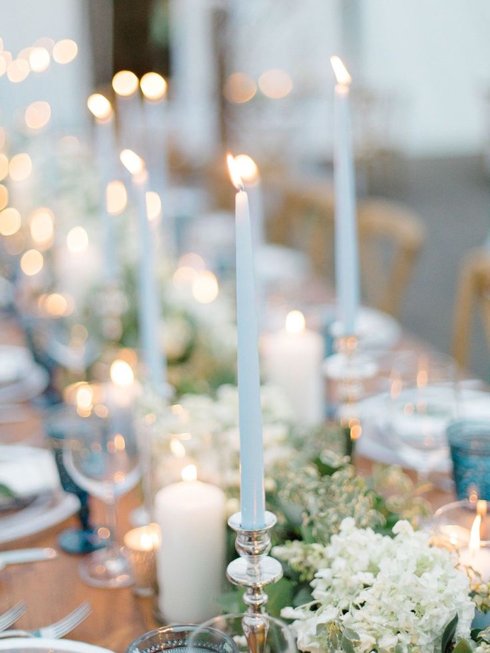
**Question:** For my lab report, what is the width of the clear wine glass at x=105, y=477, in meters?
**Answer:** 0.07 metres

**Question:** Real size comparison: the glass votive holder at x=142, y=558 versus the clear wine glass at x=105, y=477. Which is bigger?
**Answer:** The clear wine glass

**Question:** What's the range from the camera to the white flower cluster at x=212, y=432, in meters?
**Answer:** 1.34 metres

